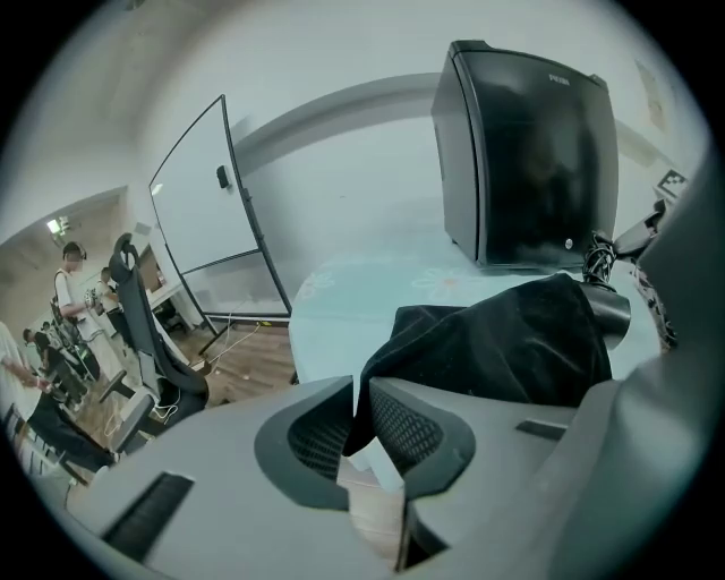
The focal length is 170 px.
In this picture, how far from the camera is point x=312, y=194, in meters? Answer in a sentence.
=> Along the camera's viewing axis, point x=312, y=194 is 0.888 meters out.
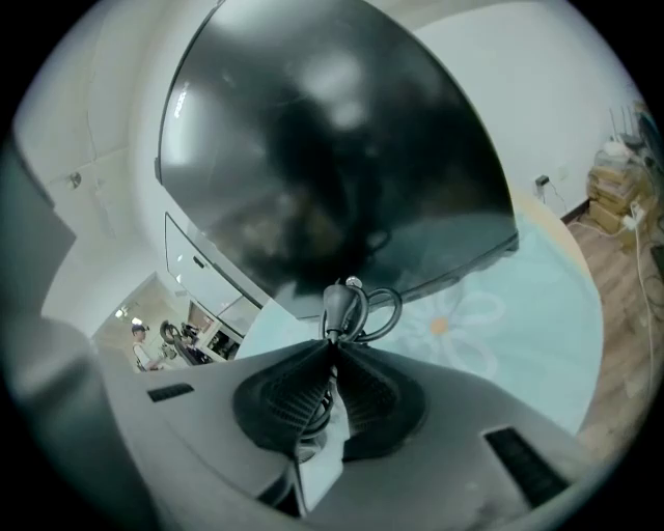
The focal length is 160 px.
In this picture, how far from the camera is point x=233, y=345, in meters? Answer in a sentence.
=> Along the camera's viewing axis, point x=233, y=345 is 2.624 meters out.
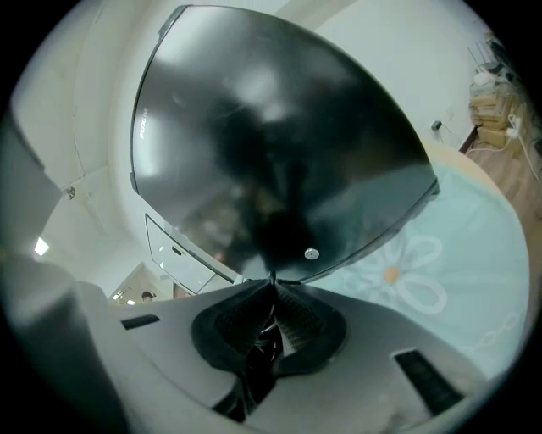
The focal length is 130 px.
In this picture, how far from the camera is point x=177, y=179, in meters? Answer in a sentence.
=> Along the camera's viewing axis, point x=177, y=179 is 0.168 meters out.
